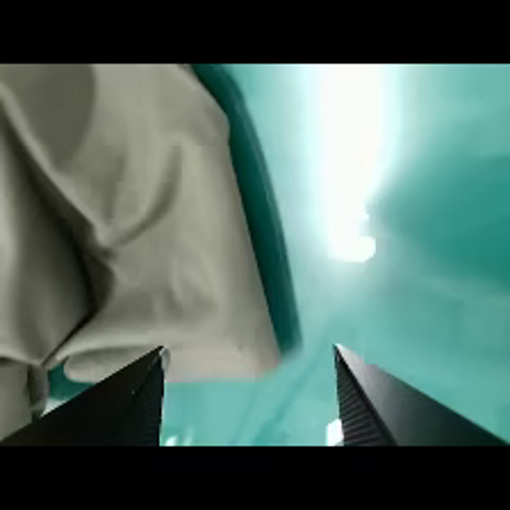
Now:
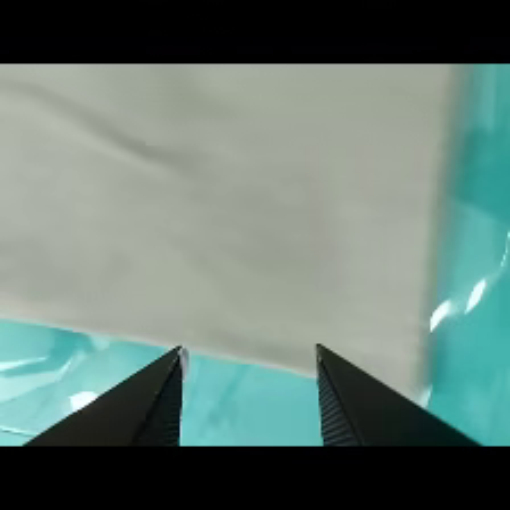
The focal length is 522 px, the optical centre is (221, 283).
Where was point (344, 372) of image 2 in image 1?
on the gripper
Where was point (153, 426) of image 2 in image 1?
on the gripper
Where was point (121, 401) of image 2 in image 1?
on the gripper
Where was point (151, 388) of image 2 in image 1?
on the gripper
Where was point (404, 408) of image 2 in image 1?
on the gripper
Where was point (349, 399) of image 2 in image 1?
on the gripper
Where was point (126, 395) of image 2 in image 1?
on the gripper
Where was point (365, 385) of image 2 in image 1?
on the gripper
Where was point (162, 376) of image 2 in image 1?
on the gripper
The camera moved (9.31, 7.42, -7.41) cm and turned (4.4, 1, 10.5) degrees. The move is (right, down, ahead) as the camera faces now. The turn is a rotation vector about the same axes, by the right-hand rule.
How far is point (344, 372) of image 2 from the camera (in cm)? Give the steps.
Same point in image 1: it moves with the camera, so can't triangulate
Depth by eye ≈ 14.7 cm
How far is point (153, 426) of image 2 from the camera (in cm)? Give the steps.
Same point in image 1: it moves with the camera, so can't triangulate
Depth by eye ≈ 12.9 cm
